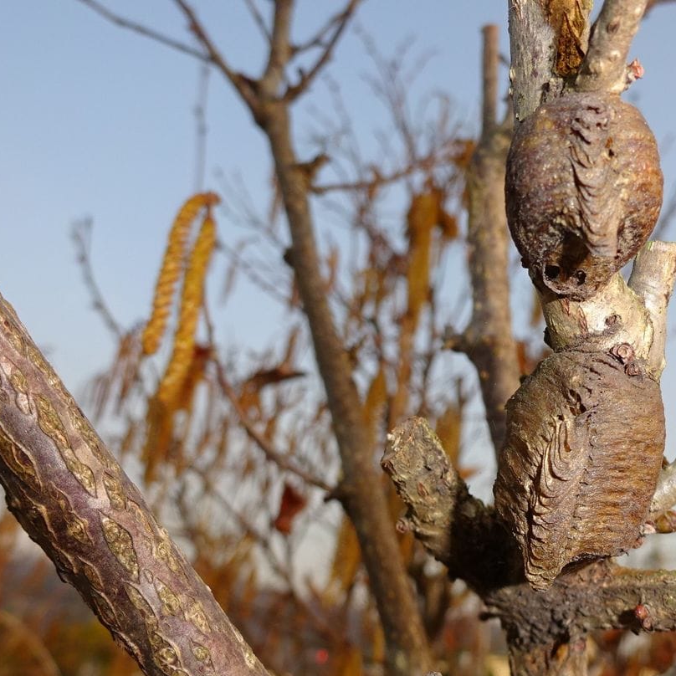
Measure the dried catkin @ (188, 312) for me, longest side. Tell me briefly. 44 mm.
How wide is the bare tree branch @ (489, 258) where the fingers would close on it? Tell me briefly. I'd put it at 8 mm.
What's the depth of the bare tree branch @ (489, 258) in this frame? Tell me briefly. Roughly 235 mm.
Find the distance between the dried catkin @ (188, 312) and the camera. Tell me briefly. I'd say 242 mm.
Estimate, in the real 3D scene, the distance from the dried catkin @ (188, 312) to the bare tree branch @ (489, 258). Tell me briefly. About 66 mm, straight-line.
